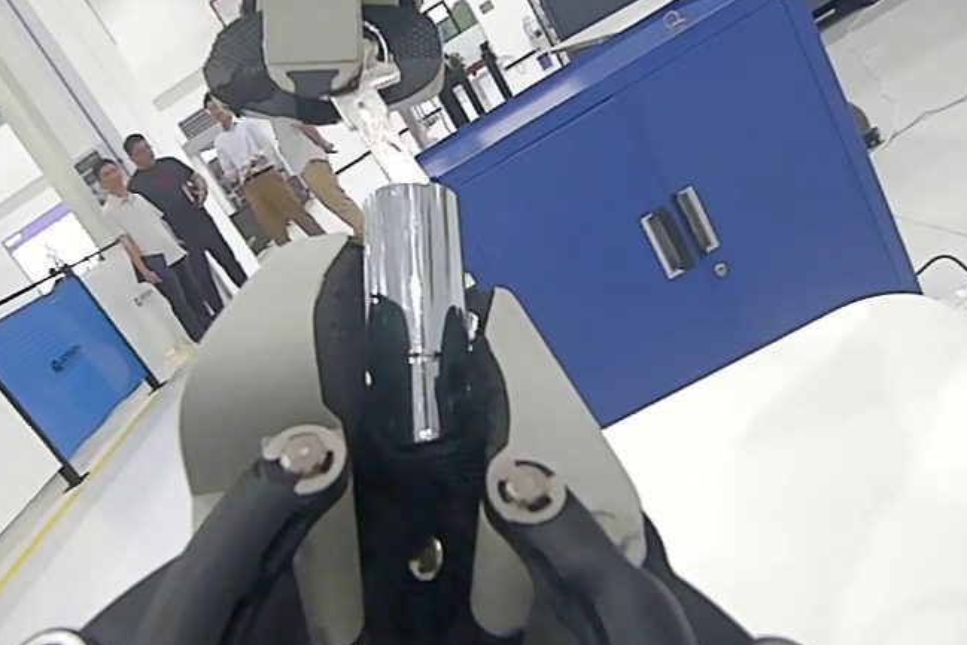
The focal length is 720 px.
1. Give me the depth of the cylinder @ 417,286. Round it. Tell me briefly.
The camera is separated from the cylinder @ 417,286 by 12 cm.
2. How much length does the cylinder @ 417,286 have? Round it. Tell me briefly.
In the real world, the longest dimension of the cylinder @ 417,286 is about 5 cm.
